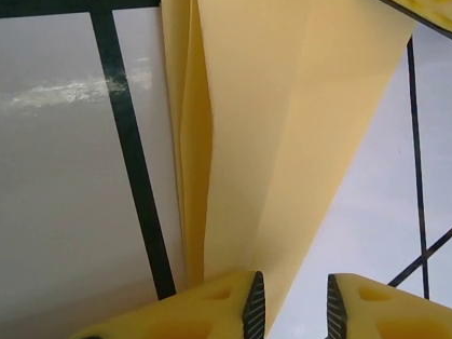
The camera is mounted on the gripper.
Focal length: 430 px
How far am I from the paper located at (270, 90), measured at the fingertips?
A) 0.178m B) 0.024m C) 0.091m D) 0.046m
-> D
